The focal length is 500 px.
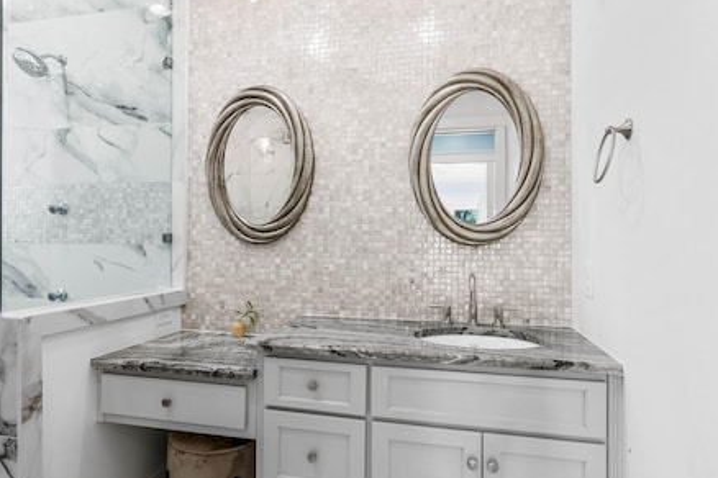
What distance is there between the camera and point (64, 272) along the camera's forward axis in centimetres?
192

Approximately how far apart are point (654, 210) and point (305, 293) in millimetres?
1495

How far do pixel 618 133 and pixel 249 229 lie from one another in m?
1.55

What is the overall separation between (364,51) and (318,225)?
0.79 m

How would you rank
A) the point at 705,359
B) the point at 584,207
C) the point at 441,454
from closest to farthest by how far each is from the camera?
the point at 705,359 → the point at 441,454 → the point at 584,207

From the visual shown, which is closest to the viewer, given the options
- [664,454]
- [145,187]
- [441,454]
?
[664,454]

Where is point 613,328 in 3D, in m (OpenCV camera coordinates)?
(0.75, 0.26, 1.48)

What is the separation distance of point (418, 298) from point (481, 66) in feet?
3.32

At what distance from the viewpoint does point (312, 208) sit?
2289 mm

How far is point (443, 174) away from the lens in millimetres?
2142

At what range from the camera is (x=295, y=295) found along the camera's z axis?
2302 mm

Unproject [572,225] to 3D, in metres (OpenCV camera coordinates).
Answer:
(0.85, -0.05, 2.02)

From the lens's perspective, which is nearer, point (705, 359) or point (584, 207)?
point (705, 359)

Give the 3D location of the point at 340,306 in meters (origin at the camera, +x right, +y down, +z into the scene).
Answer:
(-0.09, 0.31, 2.25)

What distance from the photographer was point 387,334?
1.86 meters

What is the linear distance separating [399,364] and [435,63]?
51.3 inches

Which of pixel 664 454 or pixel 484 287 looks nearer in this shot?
pixel 664 454

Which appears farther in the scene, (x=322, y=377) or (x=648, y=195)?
(x=322, y=377)

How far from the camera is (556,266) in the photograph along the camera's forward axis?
2.05 metres

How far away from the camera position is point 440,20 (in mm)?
2164

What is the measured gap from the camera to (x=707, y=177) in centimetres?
89

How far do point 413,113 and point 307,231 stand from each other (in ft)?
2.30

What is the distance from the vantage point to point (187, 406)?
5.92 ft
